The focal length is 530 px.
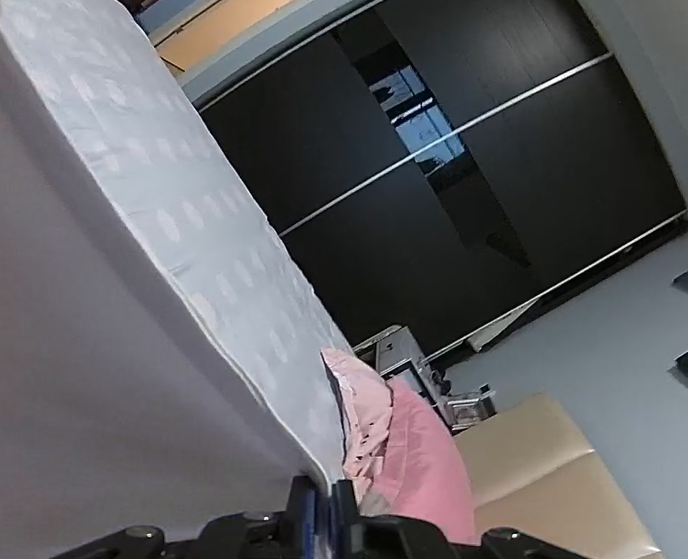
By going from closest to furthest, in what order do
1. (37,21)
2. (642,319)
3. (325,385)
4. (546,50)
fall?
(37,21), (325,385), (642,319), (546,50)

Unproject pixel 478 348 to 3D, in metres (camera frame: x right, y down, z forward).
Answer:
(0.678, 0.337, 2.638)

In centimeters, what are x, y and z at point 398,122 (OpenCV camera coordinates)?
(26.4, -76.6, 253.5)

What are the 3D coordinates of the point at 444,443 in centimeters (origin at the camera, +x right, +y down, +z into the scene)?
(23.9, 38.0, 120.9)

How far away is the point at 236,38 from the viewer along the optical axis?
248.6cm

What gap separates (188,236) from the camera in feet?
3.390

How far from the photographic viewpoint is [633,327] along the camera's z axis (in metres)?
2.036

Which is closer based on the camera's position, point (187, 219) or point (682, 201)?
point (187, 219)

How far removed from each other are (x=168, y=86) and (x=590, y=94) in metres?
2.044

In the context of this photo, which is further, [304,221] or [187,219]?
[304,221]

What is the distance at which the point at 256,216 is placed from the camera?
1622 millimetres

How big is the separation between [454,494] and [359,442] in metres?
0.251

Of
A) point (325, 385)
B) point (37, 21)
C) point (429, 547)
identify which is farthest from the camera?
point (325, 385)

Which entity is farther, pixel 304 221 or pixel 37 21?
pixel 304 221

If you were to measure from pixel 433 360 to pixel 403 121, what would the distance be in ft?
3.934

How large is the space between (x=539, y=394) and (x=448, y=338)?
0.908 metres

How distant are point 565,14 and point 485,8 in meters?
0.429

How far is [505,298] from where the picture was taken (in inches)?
103.78

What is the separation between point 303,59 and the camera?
2509mm

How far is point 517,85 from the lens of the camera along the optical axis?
2.467 meters

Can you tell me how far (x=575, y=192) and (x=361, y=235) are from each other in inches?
43.82

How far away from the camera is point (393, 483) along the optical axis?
0.970 m

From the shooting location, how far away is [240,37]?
2478mm
